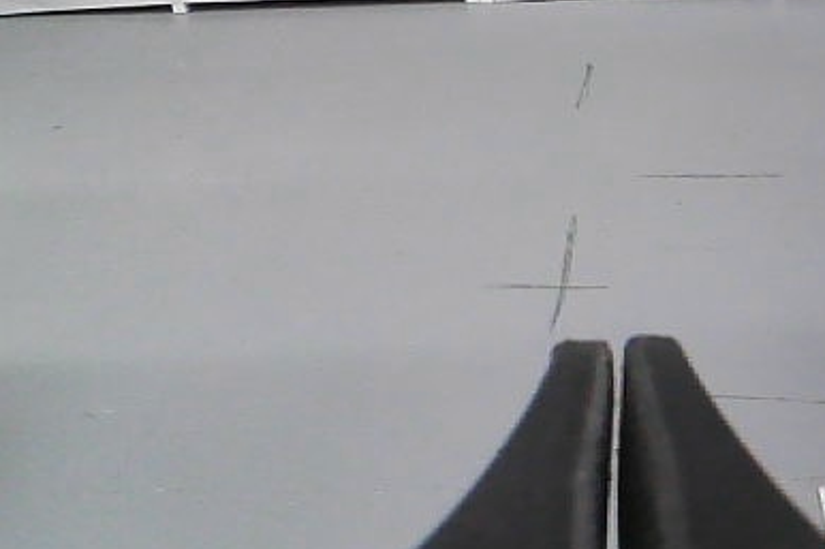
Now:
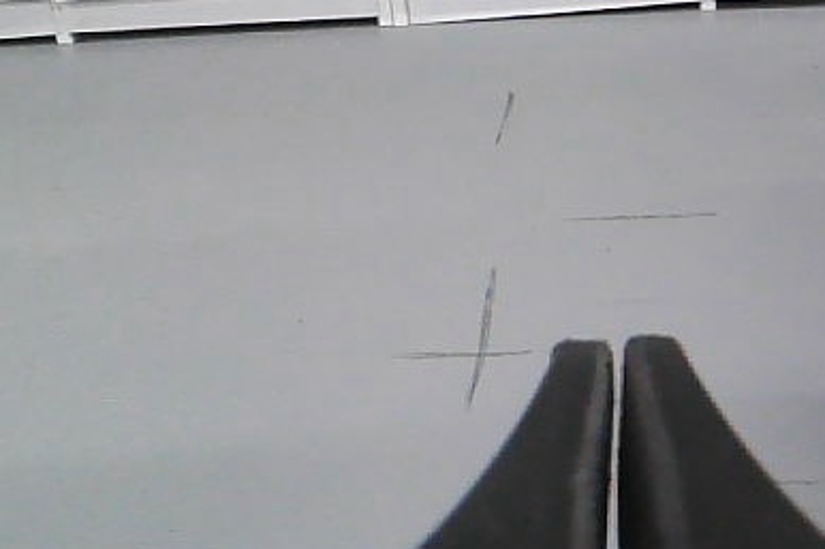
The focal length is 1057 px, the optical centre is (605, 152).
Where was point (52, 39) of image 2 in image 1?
[168, 8]
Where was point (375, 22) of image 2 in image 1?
out of view
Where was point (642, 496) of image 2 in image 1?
on the gripper
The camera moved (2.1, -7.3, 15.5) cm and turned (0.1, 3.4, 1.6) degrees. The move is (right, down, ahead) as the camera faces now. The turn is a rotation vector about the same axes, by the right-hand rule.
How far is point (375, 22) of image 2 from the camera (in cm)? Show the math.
Same point in image 1: out of view, so can't triangulate
Depth by eye ≈ 298.0 cm
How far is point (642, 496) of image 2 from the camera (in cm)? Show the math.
Same point in image 1: it moves with the camera, so can't triangulate
Depth by eye ≈ 8.2 cm
